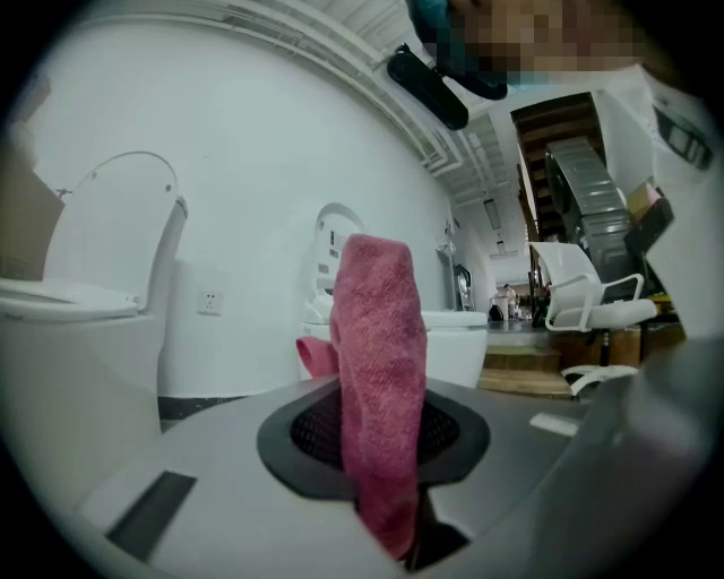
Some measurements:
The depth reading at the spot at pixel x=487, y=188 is 2.32 m.
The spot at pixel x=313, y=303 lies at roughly 0.56 m from the camera.
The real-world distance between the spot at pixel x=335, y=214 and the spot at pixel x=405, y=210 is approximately 0.87 m.
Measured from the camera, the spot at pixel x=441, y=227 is 2.07 m away.
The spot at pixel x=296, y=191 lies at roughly 0.76 m from the camera.
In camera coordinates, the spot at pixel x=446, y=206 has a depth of 2.38 m.
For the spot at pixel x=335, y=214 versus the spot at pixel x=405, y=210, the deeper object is the spot at pixel x=405, y=210.
